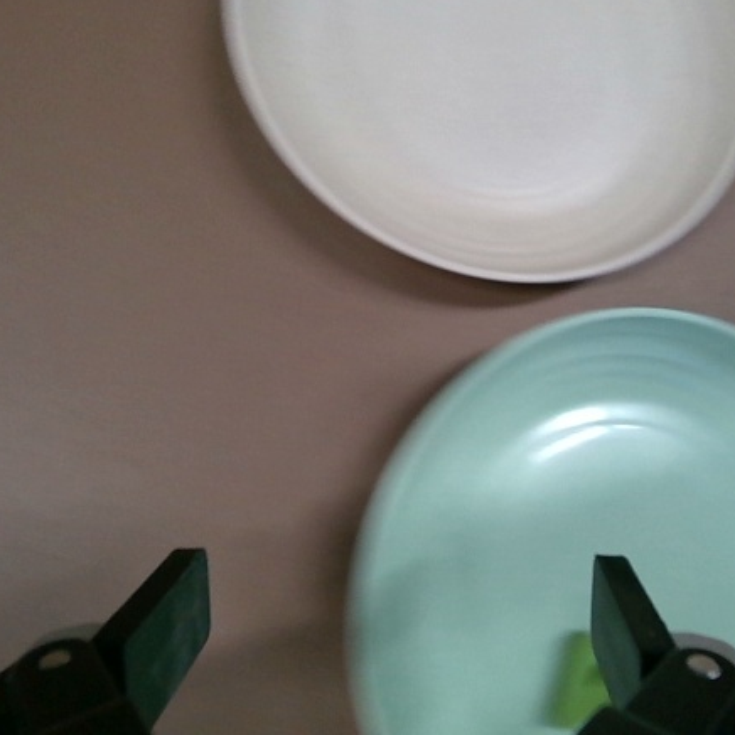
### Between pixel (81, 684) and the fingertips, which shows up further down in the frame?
pixel (81, 684)

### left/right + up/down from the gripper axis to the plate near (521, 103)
right: 4.1cm, then up: 14.6cm

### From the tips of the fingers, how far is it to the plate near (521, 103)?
18.4cm

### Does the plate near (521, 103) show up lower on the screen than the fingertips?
no

